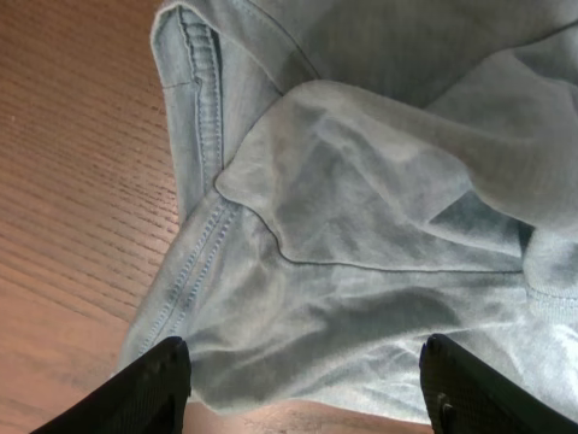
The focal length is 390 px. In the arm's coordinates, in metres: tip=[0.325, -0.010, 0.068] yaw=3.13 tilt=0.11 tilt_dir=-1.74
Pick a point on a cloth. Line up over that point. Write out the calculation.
Cloth: at (429, 148)
Where the gripper would land: (301, 240)
Error right in the picture ≈ 0.045 m
Error up in the picture ≈ 0.041 m
Picture right, in the arm's axes = (cos(yaw), sin(yaw)) = (cos(3.13), sin(3.13)) = (-1.000, 0.012)
Picture up, in the arm's axes = (-sin(yaw), cos(yaw)) = (-0.012, -1.000)
Move = error right · picture right + error up · picture up = 0.045 · (-1.000, 0.012) + 0.041 · (-0.012, -1.000) = (-0.045, -0.040) m
Goal = tip + move = (0.325, -0.010) + (-0.045, -0.040) = (0.280, -0.050) m
Length of the move = √((-0.045)² + (-0.040)²) = 0.060 m
Already lined up (within 0.02 m)? 0.060 ≥ 0.02, so no
